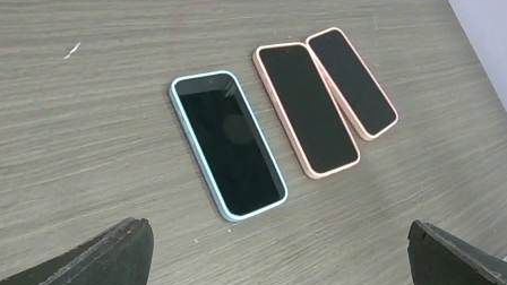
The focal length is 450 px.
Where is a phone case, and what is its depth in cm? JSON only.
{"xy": [214, 190], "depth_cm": 41.1}
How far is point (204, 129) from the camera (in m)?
0.42
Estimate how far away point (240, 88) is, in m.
0.47
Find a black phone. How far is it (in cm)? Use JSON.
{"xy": [362, 100], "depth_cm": 56.1}
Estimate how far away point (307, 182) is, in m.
0.48
